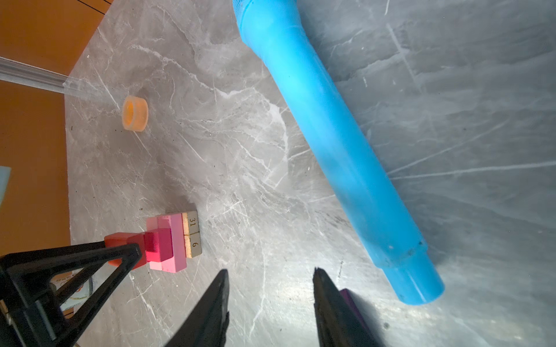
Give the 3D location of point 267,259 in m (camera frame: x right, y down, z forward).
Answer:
(-0.004, 0.081, 0.185)

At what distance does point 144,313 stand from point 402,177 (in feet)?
1.341

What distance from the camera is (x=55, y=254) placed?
183 mm

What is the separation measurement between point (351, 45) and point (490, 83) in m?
0.082

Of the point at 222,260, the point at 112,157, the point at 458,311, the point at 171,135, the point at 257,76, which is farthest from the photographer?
the point at 112,157

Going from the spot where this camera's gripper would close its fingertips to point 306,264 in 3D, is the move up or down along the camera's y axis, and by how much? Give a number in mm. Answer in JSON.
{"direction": "down", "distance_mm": 25}

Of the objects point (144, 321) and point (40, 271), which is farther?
point (144, 321)

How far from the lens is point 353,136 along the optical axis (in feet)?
0.383

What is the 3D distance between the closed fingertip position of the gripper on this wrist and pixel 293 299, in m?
0.097

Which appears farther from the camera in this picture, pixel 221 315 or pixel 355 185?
pixel 355 185

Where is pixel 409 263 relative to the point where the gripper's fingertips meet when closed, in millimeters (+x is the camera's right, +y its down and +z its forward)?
(73, -4, 8)

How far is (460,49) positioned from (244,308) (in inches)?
10.12

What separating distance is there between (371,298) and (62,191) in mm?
808

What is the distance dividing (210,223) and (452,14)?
0.257 m

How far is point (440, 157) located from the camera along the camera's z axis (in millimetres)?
117

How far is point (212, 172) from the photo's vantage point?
0.228 metres

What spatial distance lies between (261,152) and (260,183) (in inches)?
1.10

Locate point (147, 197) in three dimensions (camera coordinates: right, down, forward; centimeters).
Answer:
(-19.8, 4.3, 31.0)

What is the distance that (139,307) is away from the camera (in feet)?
1.069

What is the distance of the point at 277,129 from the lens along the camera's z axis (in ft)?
0.588

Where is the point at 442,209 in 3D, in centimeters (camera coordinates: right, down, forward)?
(10.1, 2.3, 11.6)

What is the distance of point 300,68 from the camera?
12.7 centimetres

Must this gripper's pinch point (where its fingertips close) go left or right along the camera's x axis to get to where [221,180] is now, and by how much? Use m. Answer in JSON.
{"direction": "left", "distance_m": 0.055}

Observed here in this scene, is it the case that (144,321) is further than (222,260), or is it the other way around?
(144,321)

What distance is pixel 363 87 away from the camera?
14.0 centimetres

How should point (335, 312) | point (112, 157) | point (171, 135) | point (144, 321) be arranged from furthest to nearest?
point (112, 157) > point (144, 321) > point (171, 135) > point (335, 312)

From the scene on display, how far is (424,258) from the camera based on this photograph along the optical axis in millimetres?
103
